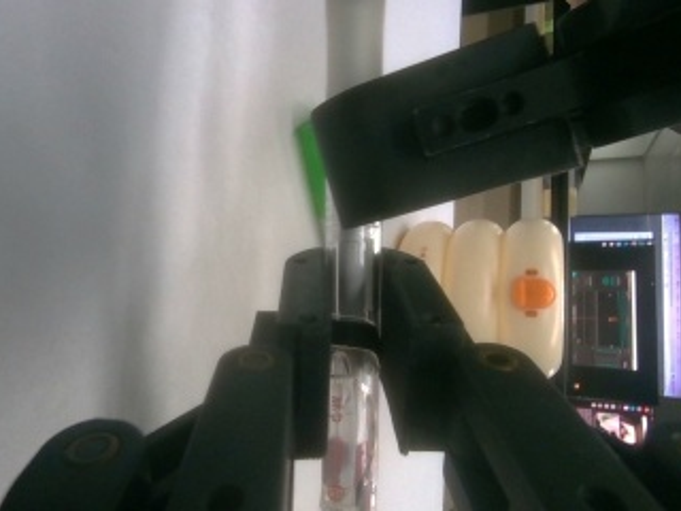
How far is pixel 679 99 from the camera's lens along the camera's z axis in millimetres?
64

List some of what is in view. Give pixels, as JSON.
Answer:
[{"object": "clear barrel", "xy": [352, 405]}]

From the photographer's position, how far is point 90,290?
99mm

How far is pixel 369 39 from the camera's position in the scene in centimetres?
7.5

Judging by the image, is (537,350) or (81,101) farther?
(537,350)

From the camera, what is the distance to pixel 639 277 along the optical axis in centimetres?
165.9

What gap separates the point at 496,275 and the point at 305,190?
0.138m

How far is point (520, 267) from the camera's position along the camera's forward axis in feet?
0.871

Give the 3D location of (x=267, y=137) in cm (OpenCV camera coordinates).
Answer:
(-2.7, -4.2, 16.5)

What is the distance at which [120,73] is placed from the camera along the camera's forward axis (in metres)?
0.105

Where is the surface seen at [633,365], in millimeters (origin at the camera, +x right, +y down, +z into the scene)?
(991, 373, 1632)

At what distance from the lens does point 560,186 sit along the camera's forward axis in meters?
1.170

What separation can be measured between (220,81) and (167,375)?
3.47 inches

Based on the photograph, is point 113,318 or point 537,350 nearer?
point 113,318

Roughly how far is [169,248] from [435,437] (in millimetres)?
82

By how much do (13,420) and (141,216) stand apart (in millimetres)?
52

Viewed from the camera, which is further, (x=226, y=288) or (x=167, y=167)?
(x=226, y=288)

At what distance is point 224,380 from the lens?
6.3cm
